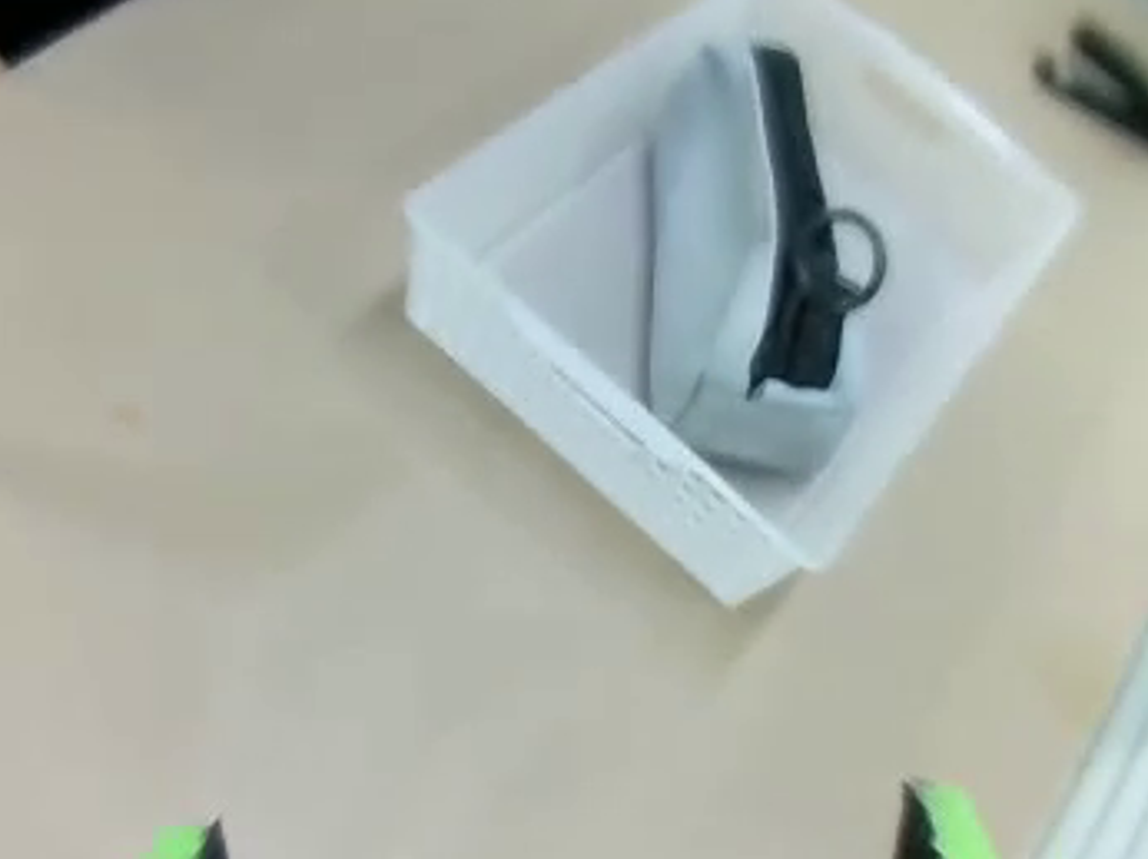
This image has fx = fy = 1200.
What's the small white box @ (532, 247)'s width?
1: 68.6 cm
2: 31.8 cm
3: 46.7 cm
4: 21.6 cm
4

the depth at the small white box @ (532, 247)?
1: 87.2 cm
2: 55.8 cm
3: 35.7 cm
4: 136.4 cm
2

